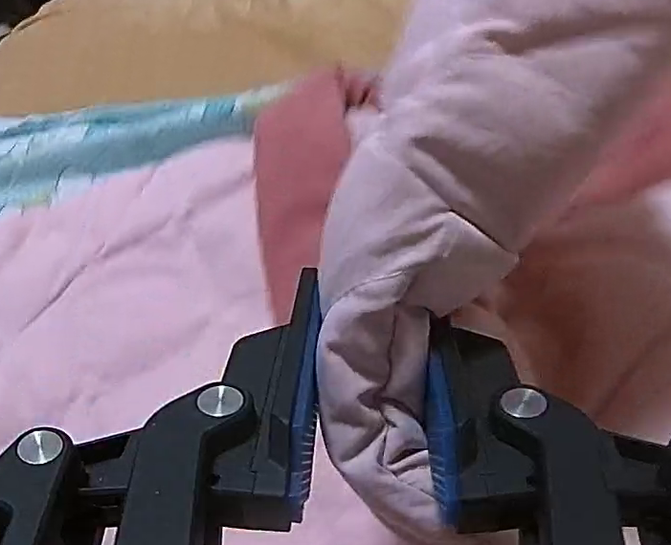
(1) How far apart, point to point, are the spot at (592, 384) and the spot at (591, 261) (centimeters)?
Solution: They're about 5.4 centimeters apart.
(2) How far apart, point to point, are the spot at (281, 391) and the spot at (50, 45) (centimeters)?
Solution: They're about 73.9 centimeters apart.
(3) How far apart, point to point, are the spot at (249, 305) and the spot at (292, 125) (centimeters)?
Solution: They're about 10.6 centimeters apart.
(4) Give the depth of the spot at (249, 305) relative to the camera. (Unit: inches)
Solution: The depth is 10.3 inches.
